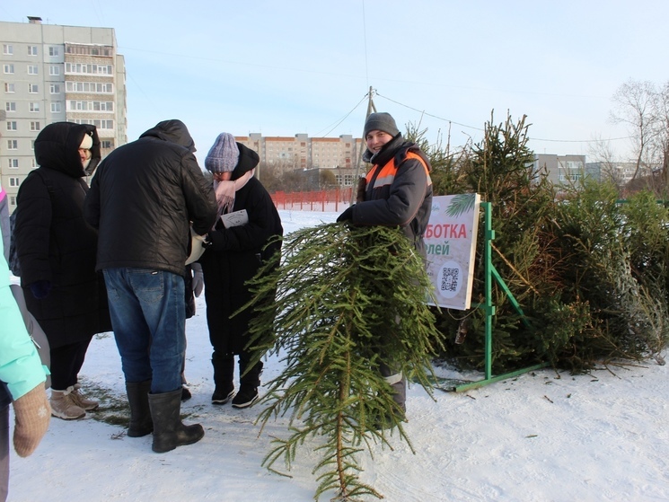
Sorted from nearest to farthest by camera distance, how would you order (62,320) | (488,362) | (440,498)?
1. (440,498)
2. (62,320)
3. (488,362)

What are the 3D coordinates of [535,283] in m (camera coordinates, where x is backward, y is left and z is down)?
(-4.20, -1.65, 0.27)

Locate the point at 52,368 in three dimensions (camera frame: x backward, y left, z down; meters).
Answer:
(-3.38, 1.87, 0.78)

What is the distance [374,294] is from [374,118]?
1190 millimetres

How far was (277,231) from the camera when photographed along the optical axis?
357 centimetres

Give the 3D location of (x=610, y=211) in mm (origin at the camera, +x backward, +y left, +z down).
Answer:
(-4322, -2332, -334)

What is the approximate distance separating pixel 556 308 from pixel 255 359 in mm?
2438

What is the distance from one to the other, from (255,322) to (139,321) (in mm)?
684

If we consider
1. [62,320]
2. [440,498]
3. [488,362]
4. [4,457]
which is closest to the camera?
[4,457]

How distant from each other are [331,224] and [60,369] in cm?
210

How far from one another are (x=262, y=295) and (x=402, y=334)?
0.80 metres

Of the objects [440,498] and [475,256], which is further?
[475,256]

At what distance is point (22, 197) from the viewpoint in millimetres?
3209

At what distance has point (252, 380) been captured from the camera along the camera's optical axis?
3.55 m

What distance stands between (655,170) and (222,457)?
99.3 ft

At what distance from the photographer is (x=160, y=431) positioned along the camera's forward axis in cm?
283

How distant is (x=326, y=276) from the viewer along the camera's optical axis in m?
2.70

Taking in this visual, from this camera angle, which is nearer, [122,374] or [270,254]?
[270,254]

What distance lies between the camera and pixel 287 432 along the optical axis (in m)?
3.15

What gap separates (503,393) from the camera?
369 centimetres

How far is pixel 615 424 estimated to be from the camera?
3.13 m

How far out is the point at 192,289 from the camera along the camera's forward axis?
3.70 meters

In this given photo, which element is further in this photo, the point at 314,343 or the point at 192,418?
the point at 192,418
